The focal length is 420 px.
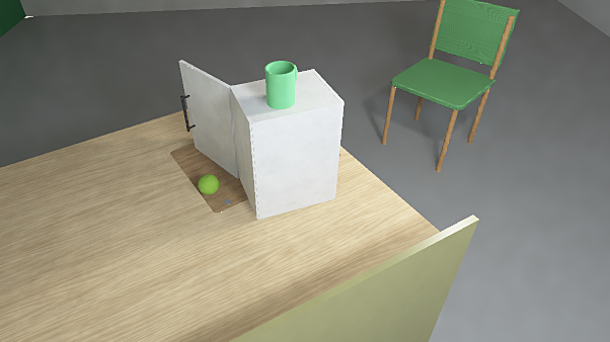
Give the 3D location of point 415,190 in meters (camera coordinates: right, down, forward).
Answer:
(0.621, 0.111, 2.492)

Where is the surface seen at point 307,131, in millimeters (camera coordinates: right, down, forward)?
(6, -114, 1212)

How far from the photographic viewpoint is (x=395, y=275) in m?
1.138

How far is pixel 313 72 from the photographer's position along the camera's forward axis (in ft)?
4.371

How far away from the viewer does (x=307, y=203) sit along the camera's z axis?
1.410m

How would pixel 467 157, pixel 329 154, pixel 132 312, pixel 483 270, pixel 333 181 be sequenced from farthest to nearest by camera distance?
pixel 467 157, pixel 483 270, pixel 333 181, pixel 329 154, pixel 132 312

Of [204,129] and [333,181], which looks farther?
[204,129]

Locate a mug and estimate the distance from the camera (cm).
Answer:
(281, 84), 111.9 cm

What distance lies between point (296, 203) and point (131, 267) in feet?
1.798

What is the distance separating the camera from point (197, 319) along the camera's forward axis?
109.5 cm

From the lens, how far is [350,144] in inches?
110.66

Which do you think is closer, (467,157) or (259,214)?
(259,214)

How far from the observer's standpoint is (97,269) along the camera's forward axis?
47.13 inches

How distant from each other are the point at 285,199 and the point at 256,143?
10.38 inches

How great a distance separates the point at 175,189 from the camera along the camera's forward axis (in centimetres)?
146.2

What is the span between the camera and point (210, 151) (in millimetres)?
1559

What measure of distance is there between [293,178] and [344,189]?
246mm

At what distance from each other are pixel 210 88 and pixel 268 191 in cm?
38.4
